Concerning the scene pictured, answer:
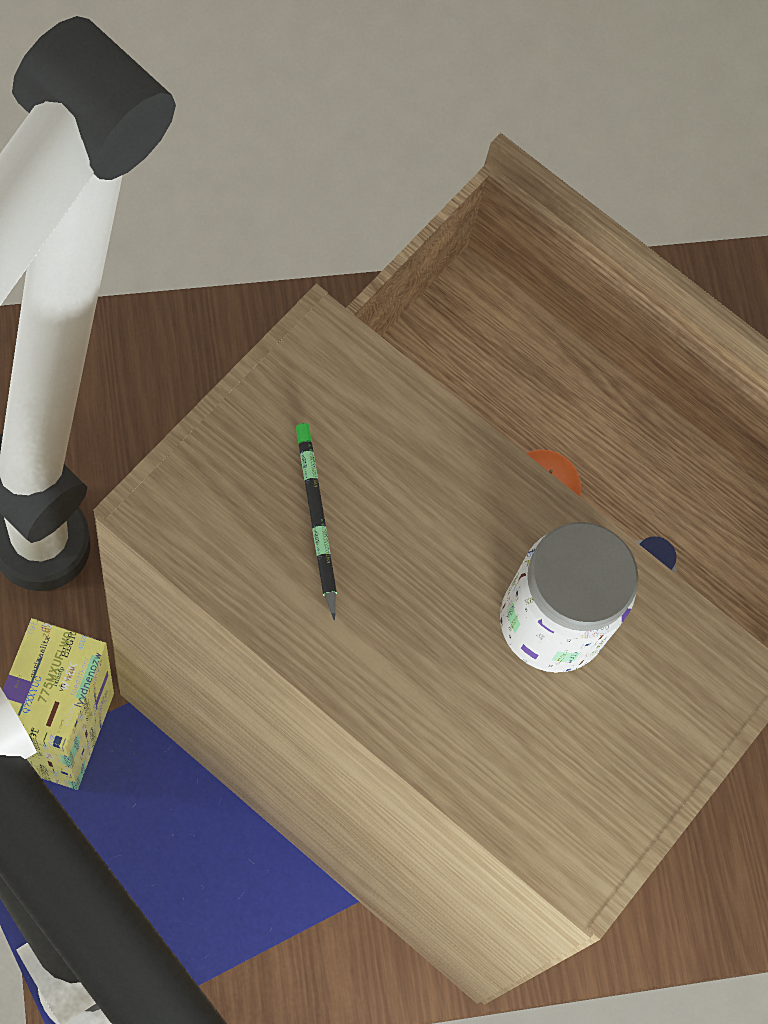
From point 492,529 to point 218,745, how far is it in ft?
1.324

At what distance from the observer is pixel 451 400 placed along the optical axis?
128.9cm

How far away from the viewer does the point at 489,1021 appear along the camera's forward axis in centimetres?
246.9

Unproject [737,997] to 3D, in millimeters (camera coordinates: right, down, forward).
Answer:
(488, 670, 2514)

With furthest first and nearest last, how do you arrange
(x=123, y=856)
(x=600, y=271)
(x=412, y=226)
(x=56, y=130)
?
(x=412, y=226), (x=123, y=856), (x=600, y=271), (x=56, y=130)

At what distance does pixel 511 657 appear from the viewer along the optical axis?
1230 mm

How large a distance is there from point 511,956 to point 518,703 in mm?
261

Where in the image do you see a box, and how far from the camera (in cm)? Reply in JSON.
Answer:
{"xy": [60, 698], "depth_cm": 150.3}

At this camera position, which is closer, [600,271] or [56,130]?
[56,130]

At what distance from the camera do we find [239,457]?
1.259 m

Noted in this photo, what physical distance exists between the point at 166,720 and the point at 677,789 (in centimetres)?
56.9

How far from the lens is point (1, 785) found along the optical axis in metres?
1.062

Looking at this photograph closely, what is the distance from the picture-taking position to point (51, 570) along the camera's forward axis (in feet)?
5.533

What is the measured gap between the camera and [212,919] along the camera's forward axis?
1628 mm

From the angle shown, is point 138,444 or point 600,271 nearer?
point 600,271

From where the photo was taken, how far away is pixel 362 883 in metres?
1.569

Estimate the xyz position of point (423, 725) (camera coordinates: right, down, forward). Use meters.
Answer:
(0.026, 0.141, 1.207)

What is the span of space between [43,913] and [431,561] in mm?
358
